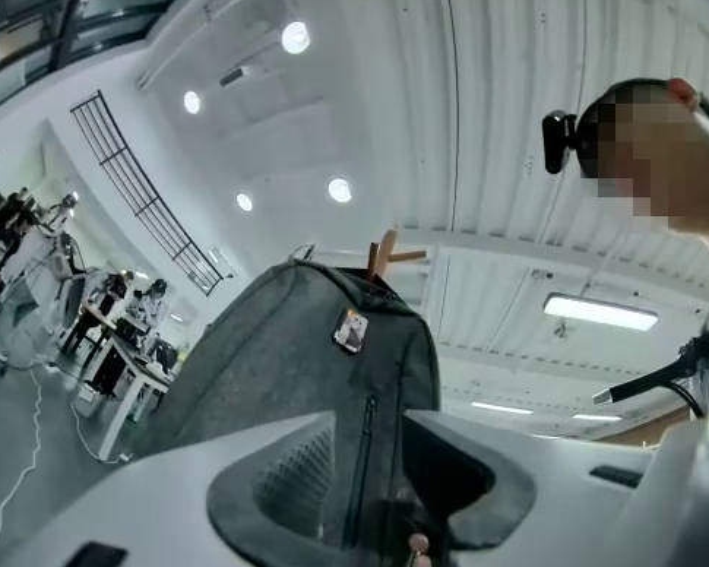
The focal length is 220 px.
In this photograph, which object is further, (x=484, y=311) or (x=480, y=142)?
(x=484, y=311)

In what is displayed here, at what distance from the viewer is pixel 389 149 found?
138.0 centimetres

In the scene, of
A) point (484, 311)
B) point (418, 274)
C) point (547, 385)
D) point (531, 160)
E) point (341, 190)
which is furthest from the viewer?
point (547, 385)

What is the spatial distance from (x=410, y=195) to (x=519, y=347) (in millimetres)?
2265

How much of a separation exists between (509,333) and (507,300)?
0.61 meters

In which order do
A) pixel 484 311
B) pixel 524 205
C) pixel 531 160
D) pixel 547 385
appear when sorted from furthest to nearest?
pixel 547 385
pixel 484 311
pixel 524 205
pixel 531 160

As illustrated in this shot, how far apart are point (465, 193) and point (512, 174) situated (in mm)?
335

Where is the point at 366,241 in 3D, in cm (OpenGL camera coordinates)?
(10.9, 39.9, -210.0)

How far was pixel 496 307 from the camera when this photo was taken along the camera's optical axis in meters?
1.99

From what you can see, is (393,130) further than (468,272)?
No

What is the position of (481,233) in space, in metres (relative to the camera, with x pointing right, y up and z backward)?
(0.973, 0.410, -1.551)

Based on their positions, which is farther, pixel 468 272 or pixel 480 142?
pixel 468 272

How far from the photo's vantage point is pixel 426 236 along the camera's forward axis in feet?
5.57

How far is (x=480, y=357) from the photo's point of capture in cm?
258.2

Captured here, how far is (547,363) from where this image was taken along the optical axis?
2224mm

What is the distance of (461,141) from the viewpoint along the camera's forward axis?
115.8 centimetres

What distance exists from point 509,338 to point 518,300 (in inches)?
27.37

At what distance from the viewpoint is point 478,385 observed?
3.19 metres

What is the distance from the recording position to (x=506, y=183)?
1.21 m

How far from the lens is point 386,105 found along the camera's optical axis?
1166mm

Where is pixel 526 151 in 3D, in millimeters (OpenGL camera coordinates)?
(1000, 824, -1015)

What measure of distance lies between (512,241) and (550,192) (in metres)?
0.46

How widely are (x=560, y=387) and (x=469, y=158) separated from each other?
356.4 cm
